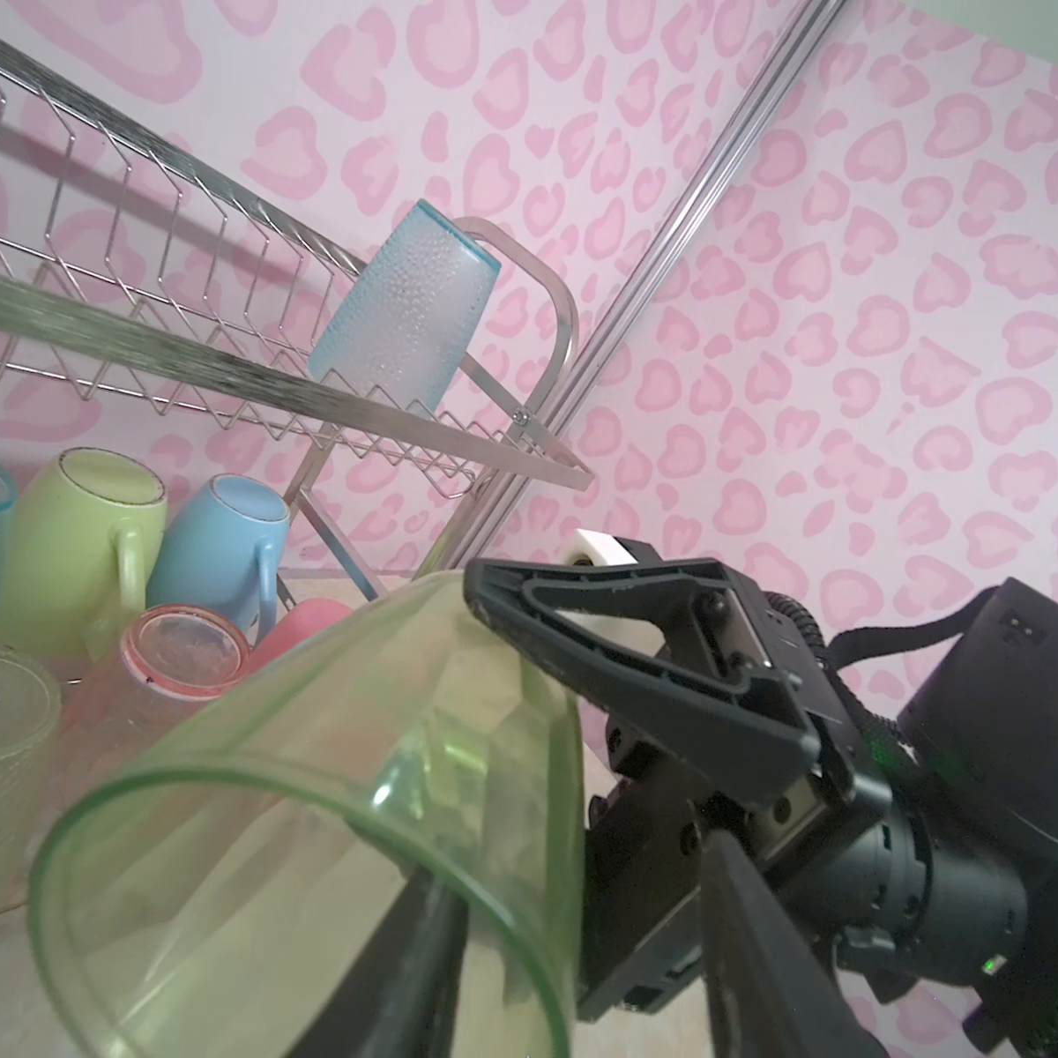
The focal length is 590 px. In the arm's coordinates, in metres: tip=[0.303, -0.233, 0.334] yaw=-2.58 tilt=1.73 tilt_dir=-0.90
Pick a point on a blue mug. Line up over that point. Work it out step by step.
Blue mug: pixel (223, 545)
Where the gripper would land: (550, 900)
Error right in the picture: about -0.173 m
Error up in the picture: about 0.325 m
Picture right, in the arm's axes = (cos(yaw), sin(yaw)) = (cos(-2.58), sin(-2.58)) = (-0.846, -0.533)
Picture up, in the arm's axes = (-sin(yaw), cos(yaw)) = (0.533, -0.846)
Move = error right * picture right + error up * picture up = -0.173 * (-0.846, -0.533) + 0.325 * (0.533, -0.846) = (0.320, -0.183) m
New position = tip + move = (0.303, -0.233) + (0.320, -0.183) = (0.623, -0.416) m
Length of the move = sqrt(0.320^2 + (-0.183)^2) = 0.369 m
Lined up already (within 0.02 m)? 0.369 >= 0.02, so no
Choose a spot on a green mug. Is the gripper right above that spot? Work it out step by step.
Green mug: pixel (87, 526)
Where the gripper would land: (550, 900)
Error right in the picture: about -0.221 m
Error up in the picture: about 0.259 m
Picture right, in the arm's axes = (cos(yaw), sin(yaw)) = (cos(-2.58), sin(-2.58)) = (-0.846, -0.533)
Picture up, in the arm's axes = (-sin(yaw), cos(yaw)) = (0.533, -0.846)
Move = error right * picture right + error up * picture up = -0.221 * (-0.846, -0.533) + 0.259 * (0.533, -0.846) = (0.325, -0.101) m
New position = tip + move = (0.303, -0.233) + (0.325, -0.101) = (0.628, -0.334) m
Length of the move = sqrt(0.325^2 + (-0.101)^2) = 0.340 m
Lined up (within 0.02 m)? 0.340 >= 0.02, so no
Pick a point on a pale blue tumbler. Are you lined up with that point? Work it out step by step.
Pale blue tumbler: pixel (399, 332)
Where the gripper would land: (550, 900)
Error right in the picture: about -0.131 m
Error up in the picture: about 0.281 m
Picture right, in the arm's axes = (cos(yaw), sin(yaw)) = (cos(-2.58), sin(-2.58)) = (-0.846, -0.533)
Picture up, in the arm's axes = (-sin(yaw), cos(yaw)) = (0.533, -0.846)
Move = error right * picture right + error up * picture up = -0.131 * (-0.846, -0.533) + 0.281 * (0.533, -0.846) = (0.261, -0.168) m
New position = tip + move = (0.303, -0.233) + (0.261, -0.168) = (0.564, -0.401) m
Length of the move = sqrt(0.261^2 + (-0.168)^2) = 0.310 m
Lined up (within 0.02 m)? 0.310 >= 0.02, so no
